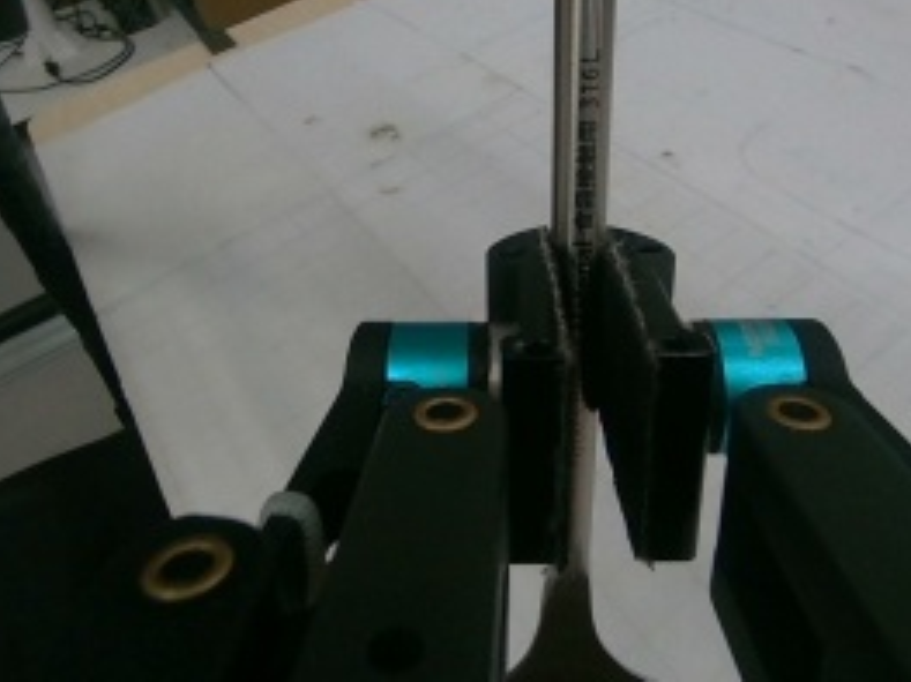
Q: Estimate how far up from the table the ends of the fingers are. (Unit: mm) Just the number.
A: 137
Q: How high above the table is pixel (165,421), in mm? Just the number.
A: 0
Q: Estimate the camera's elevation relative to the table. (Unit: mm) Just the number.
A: 219
